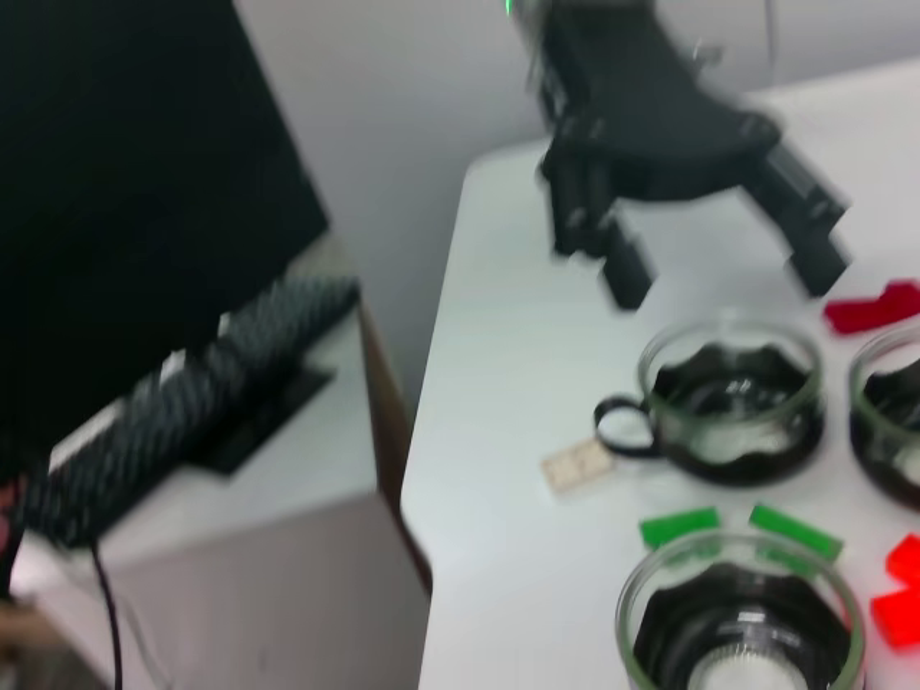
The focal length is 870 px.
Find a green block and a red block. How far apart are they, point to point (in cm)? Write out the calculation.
Green block: at (765, 518), depth: about 34.3 cm
Red block: at (896, 611), depth: about 30.1 cm
Offset in the image plane: about 3.9 cm
Depth offset = 34.3 - 30.1 = 4.2 cm
Straight-line distance = sqrt(offset in the image plane^2 + depth offset^2) = sqrt(3.9^2 + 4.2^2) = 5.7 cm
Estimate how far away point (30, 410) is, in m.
0.650
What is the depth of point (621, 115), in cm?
34.2
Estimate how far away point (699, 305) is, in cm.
48.0
